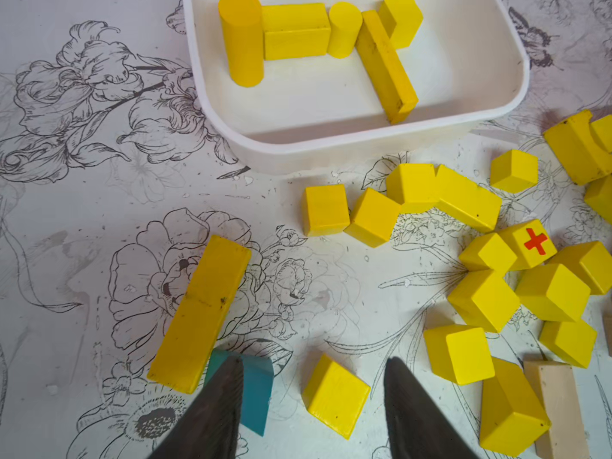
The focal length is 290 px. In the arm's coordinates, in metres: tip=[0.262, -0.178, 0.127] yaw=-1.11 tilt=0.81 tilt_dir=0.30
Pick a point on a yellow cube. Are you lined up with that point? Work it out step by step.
Yellow cube: pixel (334, 396)
Spot straight below the gripper: (287, 342)
Error right in the image ≈ 0.026 m
Error up in the image ≈ -0.025 m
Image right, in the arm's axes = (cos(yaw), sin(yaw)) = (cos(-1.11), sin(-1.11)) = (0.445, -0.896)
Image up, in the arm's axes = (-sin(yaw), cos(yaw)) = (0.896, 0.445)
Move = error right × image right + error up × image up = 0.026 × (0.445, -0.896) + (-0.025) × (0.896, 0.445) = (-0.011, -0.034) m
Target = tip + move = (0.262, -0.178) + (-0.011, -0.034) = (0.251, -0.212) m
Distance to move = √((-0.011)² + (-0.034)²) = 0.036 m
Lined up (within 0.02 m)? 0.036 ≥ 0.02, so no
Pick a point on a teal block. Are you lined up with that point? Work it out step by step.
Teal block: pixel (259, 372)
Spot straight below the gripper: (287, 342)
Error right in the image ≈ -0.018 m
Error up in the image ≈ -0.012 m
Image right, in the arm's axes = (cos(yaw), sin(yaw)) = (cos(-1.11), sin(-1.11)) = (0.445, -0.896)
Image up, in the arm's axes = (-sin(yaw), cos(yaw)) = (0.896, 0.445)
Move = error right × image right + error up × image up = -0.018 × (0.445, -0.896) + (-0.012) × (0.896, 0.445) = (-0.019, 0.011) m
Target = tip + move = (0.262, -0.178) + (-0.019, 0.011) = (0.243, -0.167) m
Distance to move = √((-0.019)² + 0.011²) = 0.022 m
Lined up (within 0.02 m)? 0.022 ≥ 0.02, so no
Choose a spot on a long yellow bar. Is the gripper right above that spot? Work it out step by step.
Long yellow bar: pixel (185, 349)
Spot straight below the gripper: (287, 342)
Error right in the image ≈ -0.065 m
Error up in the image ≈ -0.002 m
Image right, in the arm's axes = (cos(yaw), sin(yaw)) = (cos(-1.11), sin(-1.11)) = (0.445, -0.896)
Image up, in the arm's axes = (-sin(yaw), cos(yaw)) = (0.896, 0.445)
Move = error right × image right + error up × image up = -0.065 × (0.445, -0.896) + (-0.002) × (0.896, 0.445) = (-0.031, 0.057) m
Target = tip + move = (0.262, -0.178) + (-0.031, 0.057) = (0.231, -0.121) m
Distance to move = √((-0.031)² + 0.057²) = 0.065 m
Lined up (within 0.02 m)? 0.065 ≥ 0.02, so no
